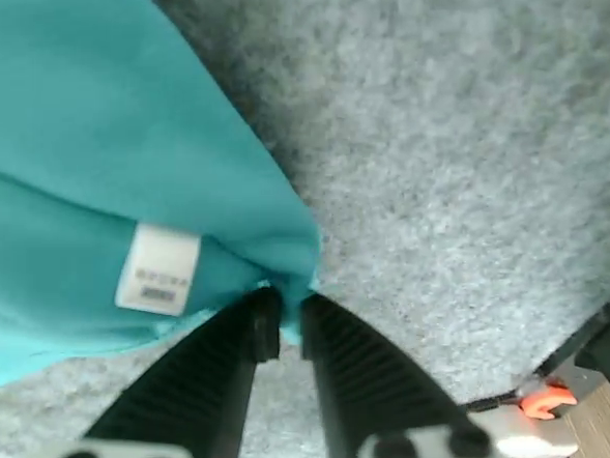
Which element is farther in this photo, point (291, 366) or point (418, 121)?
point (291, 366)

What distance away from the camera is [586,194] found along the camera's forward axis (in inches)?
4.71

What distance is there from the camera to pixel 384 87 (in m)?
0.084

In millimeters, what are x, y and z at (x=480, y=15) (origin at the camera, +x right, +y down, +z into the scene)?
(28, -34, 75)

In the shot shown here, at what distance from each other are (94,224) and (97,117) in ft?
0.098

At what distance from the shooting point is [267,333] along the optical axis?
118 mm

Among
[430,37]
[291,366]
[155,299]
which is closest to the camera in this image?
[430,37]

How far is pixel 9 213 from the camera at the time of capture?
98mm

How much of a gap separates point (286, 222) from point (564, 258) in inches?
3.51

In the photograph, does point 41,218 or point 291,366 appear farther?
point 291,366

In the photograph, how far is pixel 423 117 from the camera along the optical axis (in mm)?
90

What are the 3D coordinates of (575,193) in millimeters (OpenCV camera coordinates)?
(66, -9, 117)

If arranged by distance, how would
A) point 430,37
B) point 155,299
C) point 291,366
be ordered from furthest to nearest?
point 291,366, point 155,299, point 430,37

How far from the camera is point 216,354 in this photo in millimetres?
102

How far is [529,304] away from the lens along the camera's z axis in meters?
0.162

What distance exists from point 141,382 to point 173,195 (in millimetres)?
38

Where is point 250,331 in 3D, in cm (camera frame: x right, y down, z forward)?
(-1.3, 2.4, 11.4)

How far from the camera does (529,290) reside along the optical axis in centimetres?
15.5

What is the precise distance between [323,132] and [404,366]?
0.050m

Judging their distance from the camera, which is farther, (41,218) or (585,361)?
(585,361)

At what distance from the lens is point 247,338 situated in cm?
11.1

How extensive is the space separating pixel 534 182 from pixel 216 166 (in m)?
0.073

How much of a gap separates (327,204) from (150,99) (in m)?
0.045
